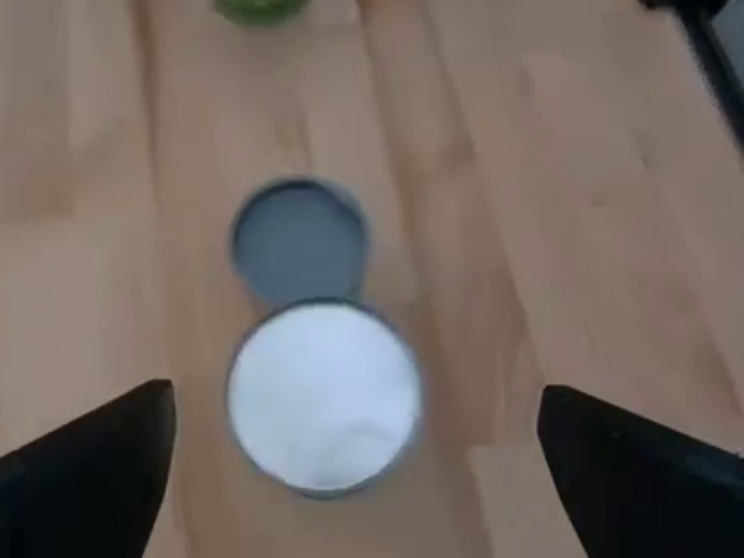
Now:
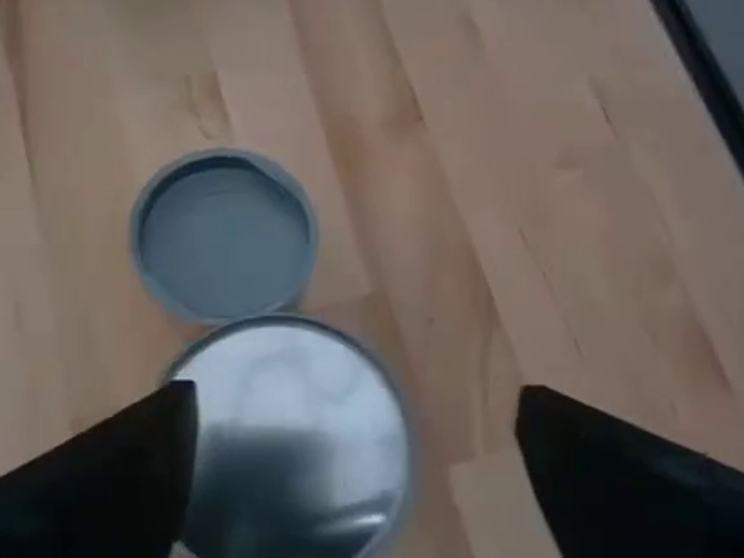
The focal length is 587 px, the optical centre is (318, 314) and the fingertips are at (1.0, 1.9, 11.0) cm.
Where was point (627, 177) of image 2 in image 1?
[657, 216]
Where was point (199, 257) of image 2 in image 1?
[279, 257]
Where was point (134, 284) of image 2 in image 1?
[228, 278]
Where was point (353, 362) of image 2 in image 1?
[387, 337]
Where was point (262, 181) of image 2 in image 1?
[331, 201]
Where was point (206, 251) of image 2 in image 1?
[284, 253]
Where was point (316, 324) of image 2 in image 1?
[358, 305]
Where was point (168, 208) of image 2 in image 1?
[258, 219]
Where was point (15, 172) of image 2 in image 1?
[142, 185]
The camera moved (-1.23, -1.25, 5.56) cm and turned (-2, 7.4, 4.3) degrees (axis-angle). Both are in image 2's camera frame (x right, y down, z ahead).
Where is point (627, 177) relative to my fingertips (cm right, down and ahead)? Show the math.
Same point in image 1: (657, 216)
Lens distortion: small
Corrected for the turn = (657, 216) rotated by (2, -7.4, -4.3) degrees = (556, 180)
Parallax in x = 556 − 627 = -71 px
Pixels from centre = 556 − 318 = 238 px
Depth = (focal length × move right − pixels from centre × move ahead) / parallax = (587 × (-1.23) − 238 × 5.56) / (-71) = (-722.01 − 1323.28) / (-71) = -2045.29 / (-71) = 28.8 cm
Right of the camera ≈ 15.4 cm
Down from the camera ≈ -6.7 cm
From the fingertips = (right, down, depth) − fingertips = (15.4, -6.7, 28.8) − (1.0, 1.9, 11.0) = (14.4, -8.6, 17.8) cm
Would closing now pinch that exact spot? no
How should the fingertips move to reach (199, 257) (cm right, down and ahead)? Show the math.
Same point in image 1: (279, 257)
Lens distortion: small
Corrected for the turn = (279, 257) rotated by (2, -7.4, -4.3) degrees = (196, 241)
Parallax in y = 241 − 257 = -16 px
Pixels from centre = 241 − 314 = -73 px
Depth = (focal length × move down − pixels from centre × move ahead) / parallax = (587 × (-1.25) − (-73) × 5.56) / (-16) = (-733.75 − (-405.88)) / (-16) = -327.87 / (-16) = 20.5 cm
Right of the camera = (x − centre x) × depth / focal length = (199 − 318) × 20.5 / 587 = -4.2 cm
Down from the camera = (y − centre y) × depth / focal length = (257 − 314) × 20.5 / 587 = -2.0 cm
From the fingertips = (right, down, depth) − fingertips = (-4.2, -2.0, 20.5) − (1.0, 1.9, 11.0) = (-5.2, -3.9, 9.5) cm
Would closing now pinch that exact spot? no
